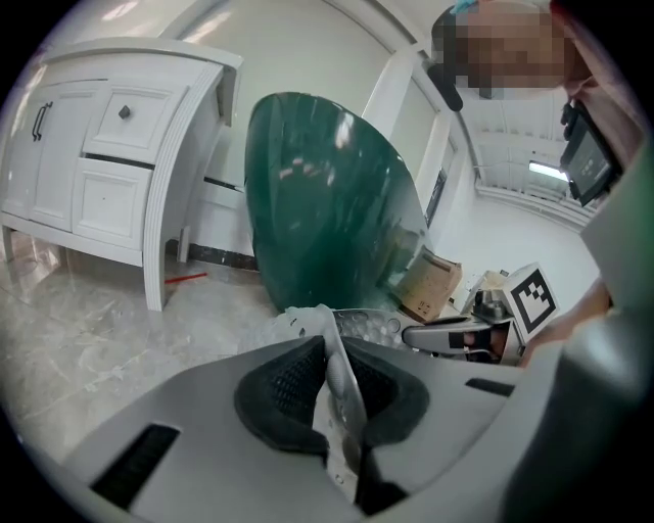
does the camera sit more than 300 millimetres from the spot at pixel (272, 241)
Reply YES or NO. -> YES
does the camera sit more than 590 millimetres from the spot at pixel (284, 197)
Reply YES or NO. -> NO
does the camera sit more than 1000 millimetres from the spot at pixel (203, 233)
Reply YES or NO. -> NO
does the camera sit more than 1000 millimetres from the spot at pixel (463, 252)
Reply YES or NO. -> YES
